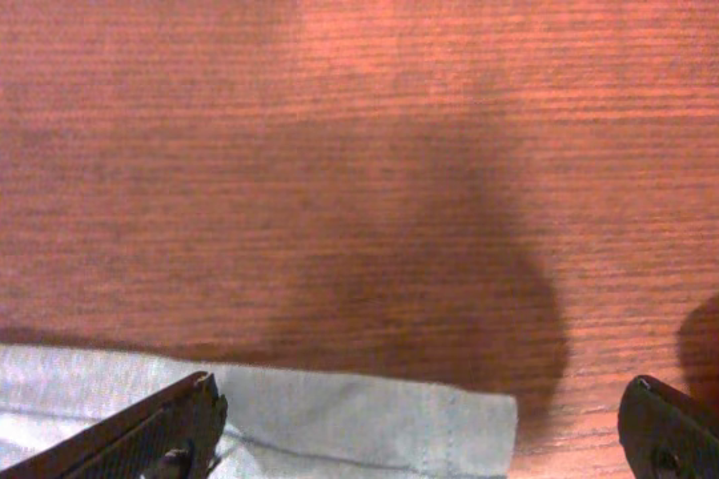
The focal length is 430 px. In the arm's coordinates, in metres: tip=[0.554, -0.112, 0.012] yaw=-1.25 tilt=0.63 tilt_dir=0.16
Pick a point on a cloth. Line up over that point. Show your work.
Cloth: at (320, 425)
Where the gripper would land: (413, 387)
Gap right in the picture ≈ -0.023 m
Gap up in the picture ≈ -0.008 m
Picture right, in the arm's axes = (cos(yaw), sin(yaw)) = (cos(-1.25), sin(-1.25)) = (0.315, -0.949)
Picture up, in the arm's axes = (-sin(yaw), cos(yaw)) = (0.949, 0.315)
Move = gap right × picture right + gap up × picture up = -0.023 × (0.315, -0.949) + (-0.008) × (0.949, 0.315) = (-0.015, 0.019) m
New position = tip + move = (0.554, -0.112) + (-0.015, 0.019) = (0.539, -0.093) m
Distance to move = √((-0.015)² + 0.019²) = 0.024 m
Lined up before moving (within 0.02 m)? 0.024 ≥ 0.02, so no
